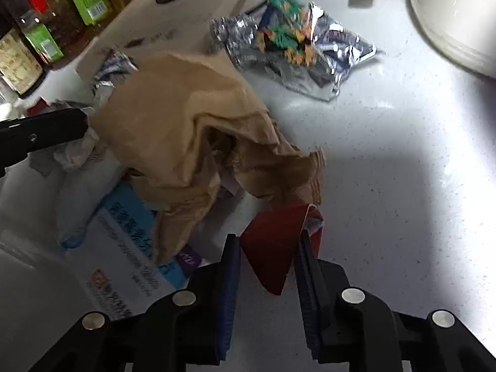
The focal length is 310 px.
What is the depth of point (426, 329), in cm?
6.3
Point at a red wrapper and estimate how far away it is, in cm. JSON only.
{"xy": [276, 248], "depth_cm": 11.7}
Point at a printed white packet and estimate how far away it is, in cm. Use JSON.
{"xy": [127, 248], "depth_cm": 14.5}
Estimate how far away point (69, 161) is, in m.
0.165
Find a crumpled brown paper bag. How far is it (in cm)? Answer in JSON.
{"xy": [191, 130], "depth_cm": 10.9}
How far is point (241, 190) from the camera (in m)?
0.178
